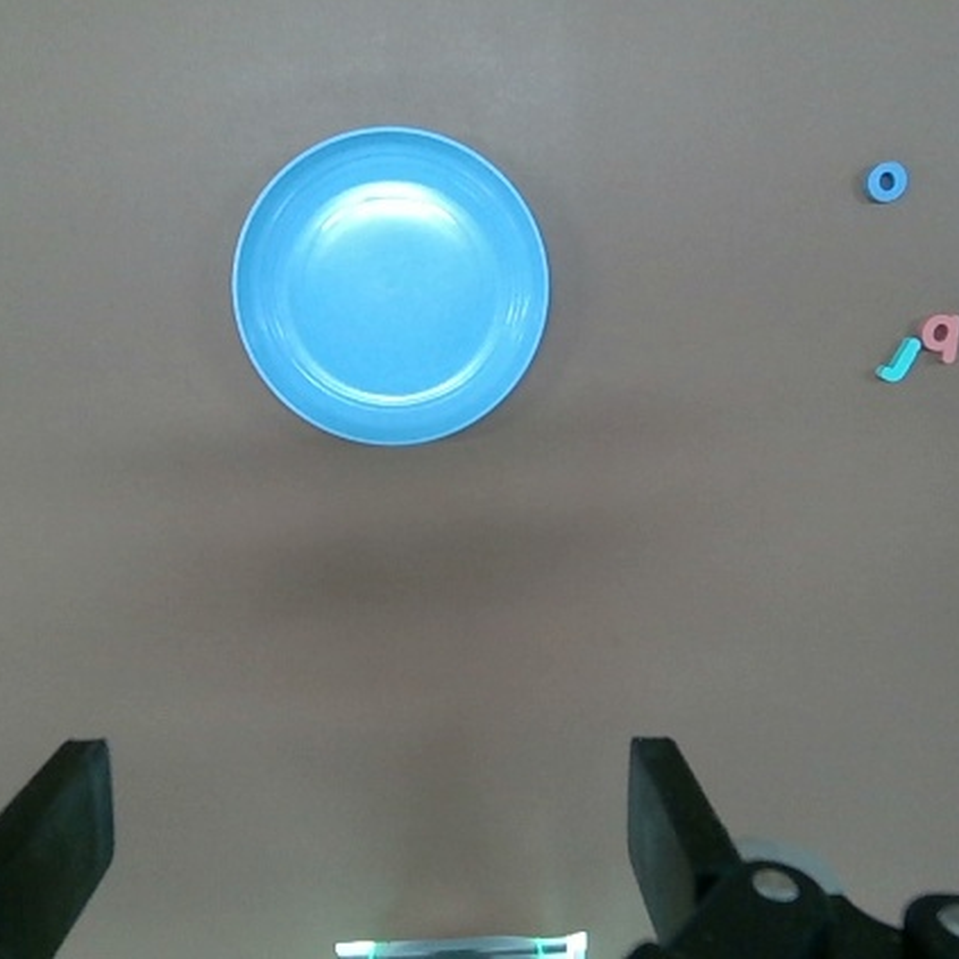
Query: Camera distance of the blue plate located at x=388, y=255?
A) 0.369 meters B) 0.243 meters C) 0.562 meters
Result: C
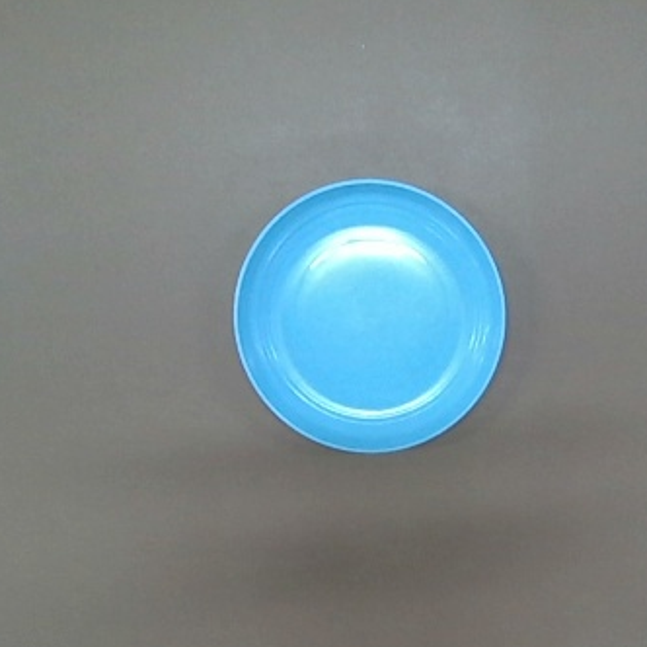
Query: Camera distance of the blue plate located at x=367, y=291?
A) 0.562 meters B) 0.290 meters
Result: A
